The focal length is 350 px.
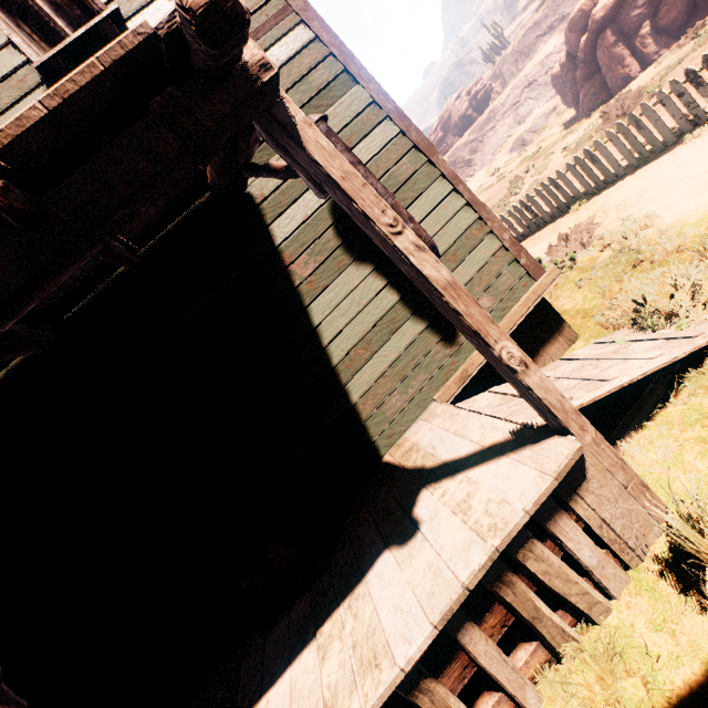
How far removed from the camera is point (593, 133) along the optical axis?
15156 millimetres

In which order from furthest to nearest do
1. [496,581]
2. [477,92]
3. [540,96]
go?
[477,92] → [540,96] → [496,581]

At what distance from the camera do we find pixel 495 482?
7.34 feet

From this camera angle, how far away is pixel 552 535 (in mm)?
2037

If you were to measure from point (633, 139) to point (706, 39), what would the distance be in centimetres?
691

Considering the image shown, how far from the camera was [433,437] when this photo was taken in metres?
3.32

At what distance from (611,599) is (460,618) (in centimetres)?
99

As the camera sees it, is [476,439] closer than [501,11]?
Yes

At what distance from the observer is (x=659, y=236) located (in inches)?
180

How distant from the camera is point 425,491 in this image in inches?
107

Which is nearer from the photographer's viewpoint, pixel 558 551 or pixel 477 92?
pixel 558 551

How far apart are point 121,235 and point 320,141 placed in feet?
6.08

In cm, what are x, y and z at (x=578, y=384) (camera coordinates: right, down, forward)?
(178, 24, 282)

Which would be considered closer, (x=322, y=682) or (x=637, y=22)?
(x=322, y=682)

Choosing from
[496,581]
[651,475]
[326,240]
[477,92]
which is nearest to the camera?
[496,581]

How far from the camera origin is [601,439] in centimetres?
214

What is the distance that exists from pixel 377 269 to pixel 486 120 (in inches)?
1894

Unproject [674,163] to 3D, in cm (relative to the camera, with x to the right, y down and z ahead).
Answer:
(572, -341, 633)

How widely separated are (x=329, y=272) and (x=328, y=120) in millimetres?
1438

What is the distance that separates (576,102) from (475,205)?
88.8 ft

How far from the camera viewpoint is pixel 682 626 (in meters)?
1.80

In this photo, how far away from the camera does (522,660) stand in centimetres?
203

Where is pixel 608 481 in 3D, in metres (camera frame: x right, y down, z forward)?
(1.52, 0.76, 2.11)
